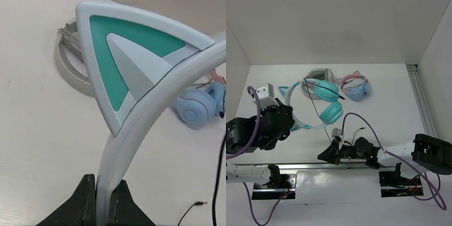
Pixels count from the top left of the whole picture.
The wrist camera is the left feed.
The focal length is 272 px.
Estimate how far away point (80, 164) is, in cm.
53.5
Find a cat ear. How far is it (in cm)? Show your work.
Location: (127, 61)
Endpoints: (83, 2), (158, 82)
Size in pixels = √((158 - 83)² + (82 - 2)²) = 110 px
True size ≈ 3.9 cm
Distance from the camera = focal length × true size / size in pixels = 272 × 3.9 / 110 = 9.6 cm
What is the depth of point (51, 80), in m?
0.57
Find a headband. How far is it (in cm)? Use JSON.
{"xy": [124, 144], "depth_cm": 11.3}
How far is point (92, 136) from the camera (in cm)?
56.4
